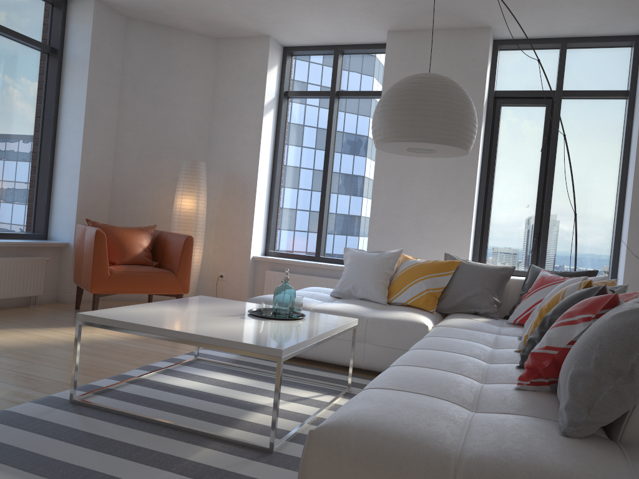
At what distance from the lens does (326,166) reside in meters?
6.11

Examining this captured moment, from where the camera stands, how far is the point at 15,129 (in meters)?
5.25

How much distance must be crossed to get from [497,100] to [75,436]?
15.9 feet

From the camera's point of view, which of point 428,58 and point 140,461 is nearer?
point 140,461

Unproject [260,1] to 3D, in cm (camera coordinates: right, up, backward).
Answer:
(-54, 219, -510)

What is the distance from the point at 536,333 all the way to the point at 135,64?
16.6 feet

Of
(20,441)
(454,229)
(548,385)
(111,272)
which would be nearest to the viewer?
(548,385)

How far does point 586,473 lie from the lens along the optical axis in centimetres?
134

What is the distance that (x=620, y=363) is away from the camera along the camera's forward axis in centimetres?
154

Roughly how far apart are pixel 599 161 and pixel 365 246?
2444 millimetres

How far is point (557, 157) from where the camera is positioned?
5.40 meters

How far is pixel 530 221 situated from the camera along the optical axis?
5.47 meters

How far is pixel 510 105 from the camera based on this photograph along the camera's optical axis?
18.2 feet

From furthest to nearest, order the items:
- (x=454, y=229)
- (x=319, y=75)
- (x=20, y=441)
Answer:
(x=319, y=75), (x=454, y=229), (x=20, y=441)

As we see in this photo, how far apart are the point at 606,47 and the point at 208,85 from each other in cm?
409

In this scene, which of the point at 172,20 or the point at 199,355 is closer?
the point at 199,355

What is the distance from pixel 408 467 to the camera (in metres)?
1.41

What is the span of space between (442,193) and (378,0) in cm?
184

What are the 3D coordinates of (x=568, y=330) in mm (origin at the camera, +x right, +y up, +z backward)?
(900, -328, -1997)

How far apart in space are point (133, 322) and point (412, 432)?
1.54 metres

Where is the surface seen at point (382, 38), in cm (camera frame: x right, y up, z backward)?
(65, 209, -578)

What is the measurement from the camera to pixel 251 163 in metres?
6.05

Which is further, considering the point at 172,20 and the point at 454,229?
the point at 172,20
